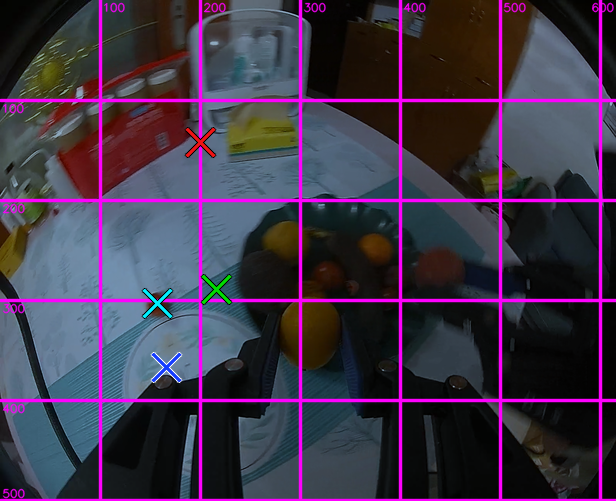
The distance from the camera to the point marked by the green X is 27.5 centimetres.
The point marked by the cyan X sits 23.4 centimetres from the camera.
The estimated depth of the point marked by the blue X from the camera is 21.6 centimetres.
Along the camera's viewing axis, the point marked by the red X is 44.4 centimetres out.
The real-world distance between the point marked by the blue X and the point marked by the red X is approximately 45.6 centimetres.
